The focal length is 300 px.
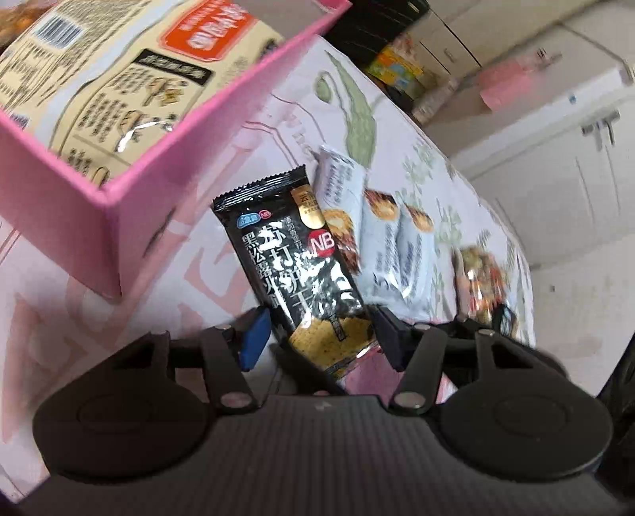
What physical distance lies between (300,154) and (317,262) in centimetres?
9.6

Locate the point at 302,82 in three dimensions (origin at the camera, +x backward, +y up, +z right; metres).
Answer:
(-0.255, 0.157, -0.018)

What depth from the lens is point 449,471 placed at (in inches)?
1.47

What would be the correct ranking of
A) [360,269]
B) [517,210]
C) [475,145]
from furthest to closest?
[517,210] > [475,145] > [360,269]

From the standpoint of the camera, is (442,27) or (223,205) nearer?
(223,205)

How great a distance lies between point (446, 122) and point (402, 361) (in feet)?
5.20

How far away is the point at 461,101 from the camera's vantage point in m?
1.34

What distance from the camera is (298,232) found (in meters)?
0.16

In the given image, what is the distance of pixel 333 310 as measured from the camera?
16.0 centimetres

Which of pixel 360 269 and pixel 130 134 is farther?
pixel 360 269

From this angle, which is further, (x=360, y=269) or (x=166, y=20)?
(x=360, y=269)

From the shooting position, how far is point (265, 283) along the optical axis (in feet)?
0.51

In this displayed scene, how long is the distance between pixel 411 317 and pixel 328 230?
0.10 m

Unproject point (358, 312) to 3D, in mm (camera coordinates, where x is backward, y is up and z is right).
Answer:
(-163, -37, 21)

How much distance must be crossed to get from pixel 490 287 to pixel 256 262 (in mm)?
271

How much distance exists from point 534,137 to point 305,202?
50.67 inches

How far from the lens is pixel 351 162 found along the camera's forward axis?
0.22m

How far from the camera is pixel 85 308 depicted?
0.332 ft

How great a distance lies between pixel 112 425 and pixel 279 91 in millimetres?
254

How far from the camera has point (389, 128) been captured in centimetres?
32.6

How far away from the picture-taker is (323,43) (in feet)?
1.07

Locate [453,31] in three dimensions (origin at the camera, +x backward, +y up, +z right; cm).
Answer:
(-117.5, 116.3, 72.2)

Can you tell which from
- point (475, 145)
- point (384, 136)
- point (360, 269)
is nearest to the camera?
point (360, 269)
